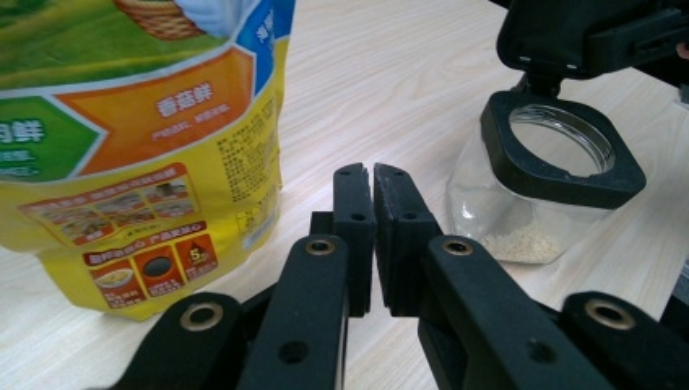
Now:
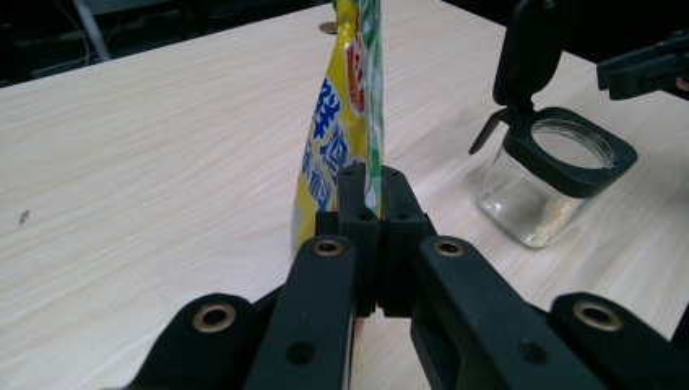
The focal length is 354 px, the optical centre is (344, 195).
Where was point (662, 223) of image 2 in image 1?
[635, 217]
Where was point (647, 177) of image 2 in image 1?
hidden
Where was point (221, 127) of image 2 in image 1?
hidden
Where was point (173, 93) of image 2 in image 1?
hidden
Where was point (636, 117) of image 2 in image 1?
[612, 98]
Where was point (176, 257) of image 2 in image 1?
[20, 253]
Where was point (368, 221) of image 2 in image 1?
on the gripper
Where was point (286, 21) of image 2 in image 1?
out of view
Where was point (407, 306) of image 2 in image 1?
on the gripper
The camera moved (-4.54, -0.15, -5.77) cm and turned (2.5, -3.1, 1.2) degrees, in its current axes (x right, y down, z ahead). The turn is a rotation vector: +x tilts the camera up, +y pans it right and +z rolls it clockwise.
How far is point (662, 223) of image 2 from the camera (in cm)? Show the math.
In image 1: (635, 217)
Lens distortion: small
Corrected for the turn = (635, 217) rotated by (-2.5, 3.1, -1.2) degrees = (670, 227)
Shift in x = 670 - 662 = 8 px, too small to triangulate
Depth by eye ≈ 32.0 cm
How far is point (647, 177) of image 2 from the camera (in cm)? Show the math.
In image 1: hidden, so can't triangulate
Depth by eye ≈ 36.2 cm
